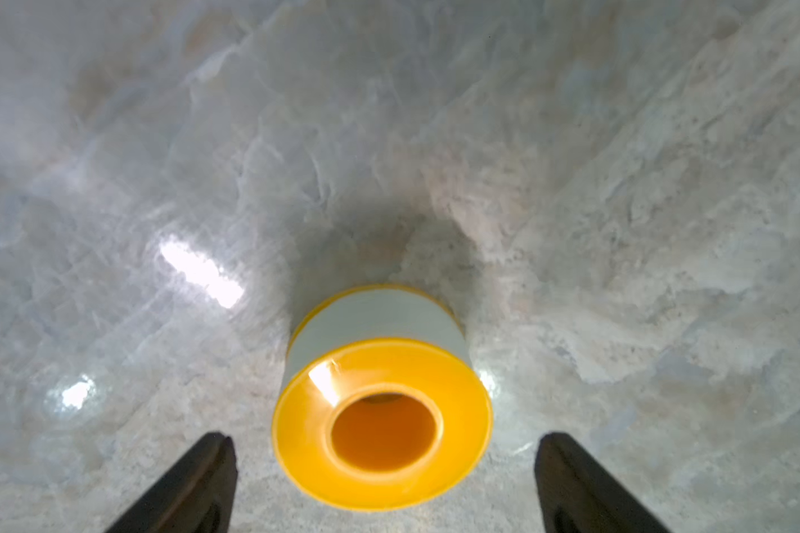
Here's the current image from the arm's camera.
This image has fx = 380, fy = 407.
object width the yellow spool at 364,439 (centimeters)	5.5
